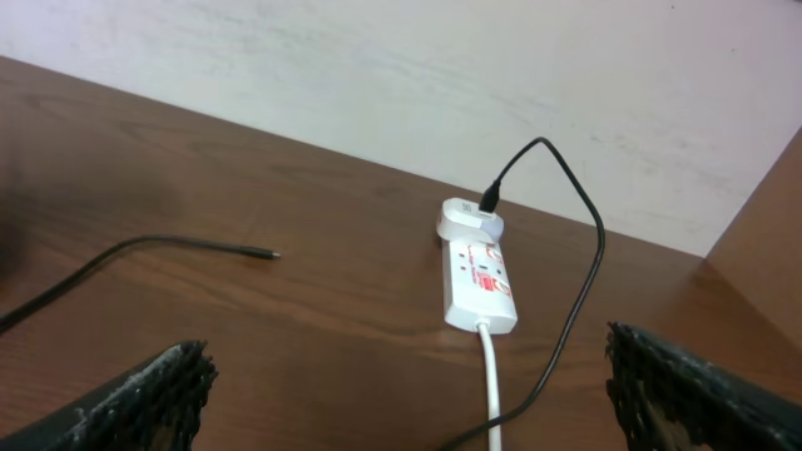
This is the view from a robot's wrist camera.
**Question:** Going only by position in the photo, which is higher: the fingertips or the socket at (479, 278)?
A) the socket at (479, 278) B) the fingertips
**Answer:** A

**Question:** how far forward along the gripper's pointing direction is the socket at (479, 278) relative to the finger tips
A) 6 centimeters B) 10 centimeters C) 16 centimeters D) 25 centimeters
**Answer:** D

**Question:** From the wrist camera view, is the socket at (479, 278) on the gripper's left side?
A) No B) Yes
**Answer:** A

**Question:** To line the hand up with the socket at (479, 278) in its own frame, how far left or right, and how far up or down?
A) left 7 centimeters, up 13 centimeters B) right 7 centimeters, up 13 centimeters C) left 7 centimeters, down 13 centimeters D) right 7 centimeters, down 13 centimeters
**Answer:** D

